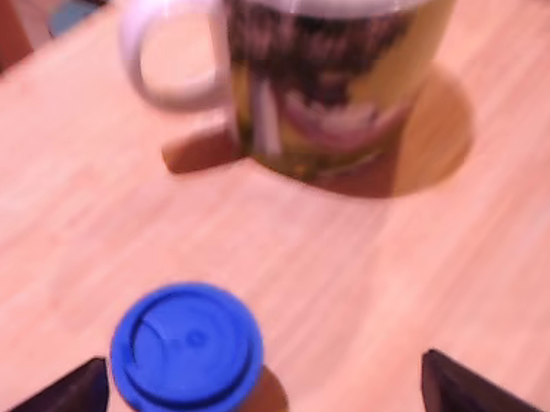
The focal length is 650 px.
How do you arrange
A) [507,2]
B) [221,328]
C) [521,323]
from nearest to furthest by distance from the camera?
[221,328], [521,323], [507,2]

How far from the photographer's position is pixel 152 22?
190 mm

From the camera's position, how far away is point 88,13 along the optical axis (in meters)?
1.364

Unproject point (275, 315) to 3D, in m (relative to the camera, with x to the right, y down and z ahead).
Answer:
(0.000, 0.034, 0.202)

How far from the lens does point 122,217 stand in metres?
0.221

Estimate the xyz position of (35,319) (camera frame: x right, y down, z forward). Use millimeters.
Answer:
(-73, 35, 196)

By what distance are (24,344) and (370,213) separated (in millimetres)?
120

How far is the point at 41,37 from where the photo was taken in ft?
4.327

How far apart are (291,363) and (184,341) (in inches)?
1.95

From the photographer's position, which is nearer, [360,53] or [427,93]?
[360,53]

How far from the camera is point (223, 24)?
19.5 centimetres

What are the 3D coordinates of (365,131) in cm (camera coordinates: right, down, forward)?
(2.9, -2.4, 21.6)

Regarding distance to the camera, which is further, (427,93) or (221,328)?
(427,93)

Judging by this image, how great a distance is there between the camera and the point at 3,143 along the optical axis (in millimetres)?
238

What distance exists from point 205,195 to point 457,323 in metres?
0.093

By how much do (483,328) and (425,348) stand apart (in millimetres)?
20

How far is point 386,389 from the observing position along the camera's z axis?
0.190 m

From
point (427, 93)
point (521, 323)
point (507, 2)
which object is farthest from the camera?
point (507, 2)

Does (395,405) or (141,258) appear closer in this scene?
(395,405)

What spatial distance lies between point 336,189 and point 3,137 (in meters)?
0.124

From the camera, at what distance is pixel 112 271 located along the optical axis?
8.20 inches

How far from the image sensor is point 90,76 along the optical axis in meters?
0.262

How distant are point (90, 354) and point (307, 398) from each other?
6.5 cm
